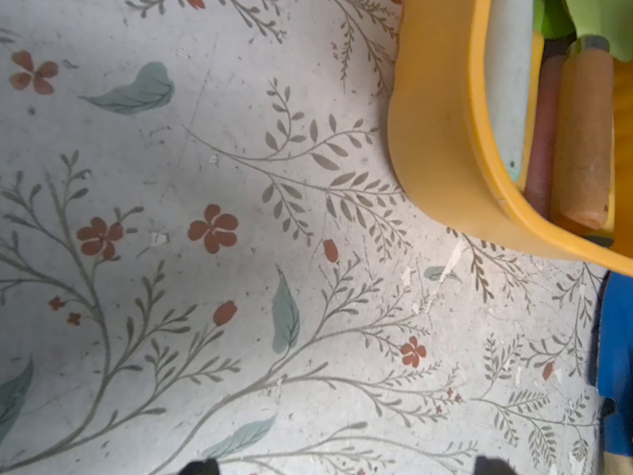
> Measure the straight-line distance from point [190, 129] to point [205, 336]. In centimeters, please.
6.9
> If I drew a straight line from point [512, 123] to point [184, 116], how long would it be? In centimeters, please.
12.6
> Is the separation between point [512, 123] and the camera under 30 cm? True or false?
true
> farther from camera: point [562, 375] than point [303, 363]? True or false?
true
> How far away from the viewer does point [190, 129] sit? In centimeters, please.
14.3
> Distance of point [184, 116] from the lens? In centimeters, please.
14.3
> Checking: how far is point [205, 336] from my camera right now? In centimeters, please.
14.1
